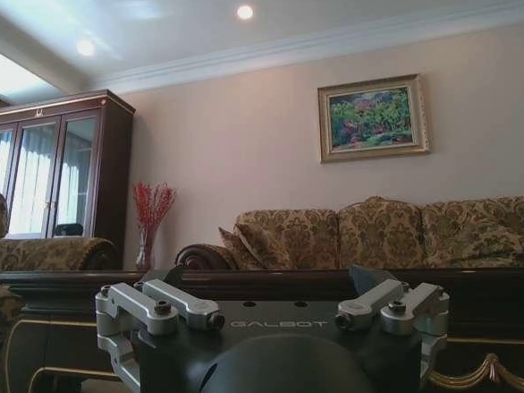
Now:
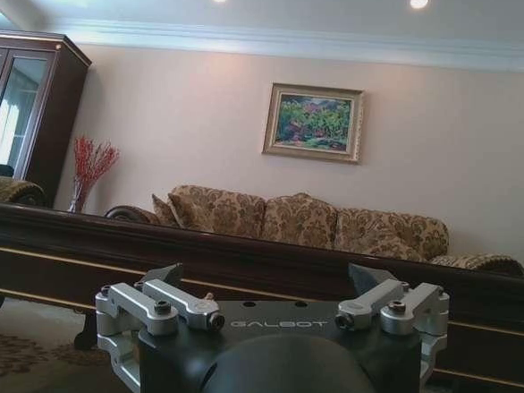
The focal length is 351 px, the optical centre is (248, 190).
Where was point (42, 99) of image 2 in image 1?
[97, 155]
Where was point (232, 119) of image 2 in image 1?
[283, 134]
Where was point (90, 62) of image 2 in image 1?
[134, 109]
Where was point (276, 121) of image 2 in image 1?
[329, 126]
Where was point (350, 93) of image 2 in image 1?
[403, 80]
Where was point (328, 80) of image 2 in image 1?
[376, 71]
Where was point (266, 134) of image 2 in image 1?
[321, 143]
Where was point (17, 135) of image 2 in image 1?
[80, 193]
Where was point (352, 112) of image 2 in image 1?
[411, 99]
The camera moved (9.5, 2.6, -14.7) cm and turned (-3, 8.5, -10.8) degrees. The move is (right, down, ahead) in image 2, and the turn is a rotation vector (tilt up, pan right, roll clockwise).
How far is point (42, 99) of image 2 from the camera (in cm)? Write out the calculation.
In image 1: (97, 155)
Lens distortion: small
Corrected for the turn = (97, 155) rotated by (3, -8.5, 10.8) degrees = (41, 97)
Disparity in y = 97 − 99 = -2 px, too small to triangulate
Depth ≈ 287.5 cm
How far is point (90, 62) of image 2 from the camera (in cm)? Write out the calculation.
In image 1: (134, 109)
Lens distortion: small
Corrected for the turn = (134, 109) rotated by (3, -8.5, 10.8) degrees = (92, 57)
Disparity in y = 57 − 62 = -5 px, too small to triangulate
Depth ≈ 334.5 cm
